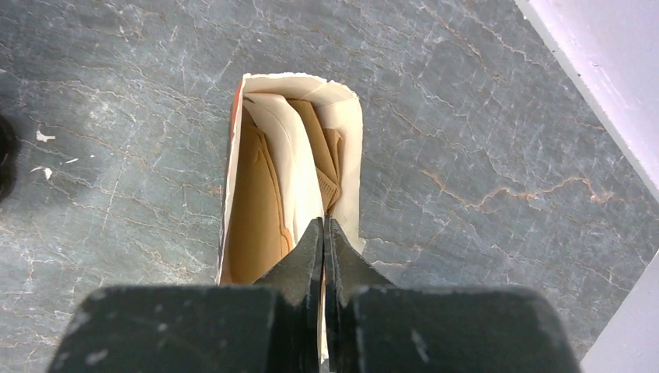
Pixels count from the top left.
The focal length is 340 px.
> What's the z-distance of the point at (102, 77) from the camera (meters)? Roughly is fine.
0.23 metres
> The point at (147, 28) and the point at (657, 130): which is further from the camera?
The point at (657, 130)
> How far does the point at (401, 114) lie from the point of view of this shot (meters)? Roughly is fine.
0.30 metres
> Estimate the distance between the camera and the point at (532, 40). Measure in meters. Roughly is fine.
0.33 metres
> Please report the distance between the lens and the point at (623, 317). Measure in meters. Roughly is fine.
0.44 metres
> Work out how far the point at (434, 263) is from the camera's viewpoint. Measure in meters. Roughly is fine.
0.34 metres
